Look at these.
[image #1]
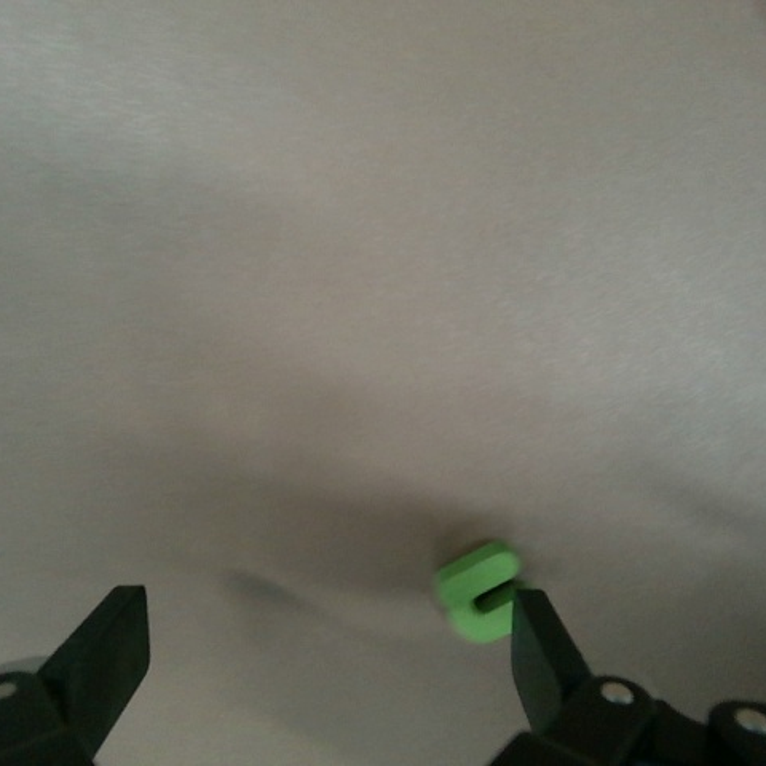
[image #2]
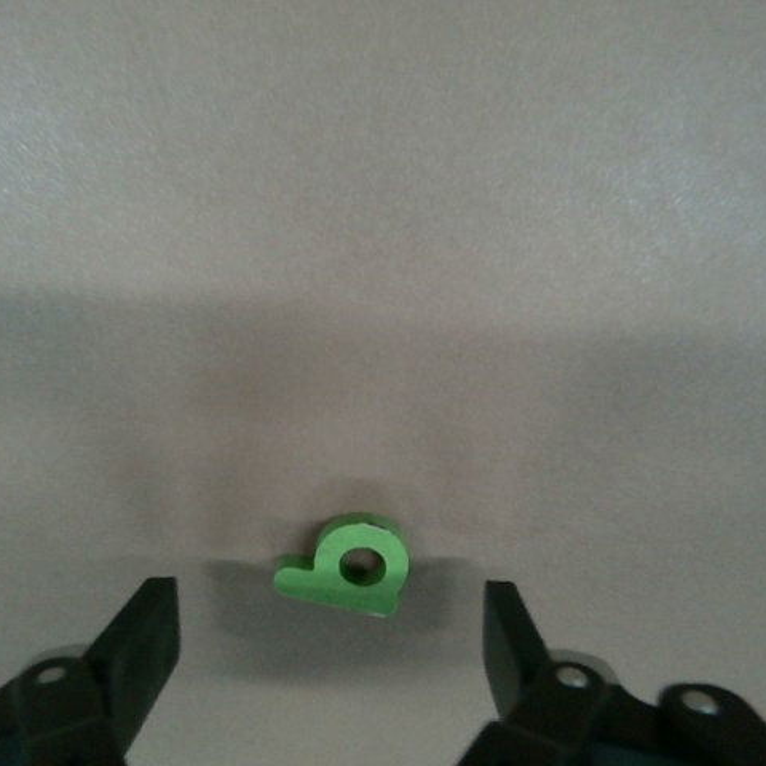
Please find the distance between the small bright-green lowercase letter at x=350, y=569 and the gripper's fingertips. about 1.7 centimeters
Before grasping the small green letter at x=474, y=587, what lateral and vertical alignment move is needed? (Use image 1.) right by 3.9 centimeters and up by 0.8 centimeters
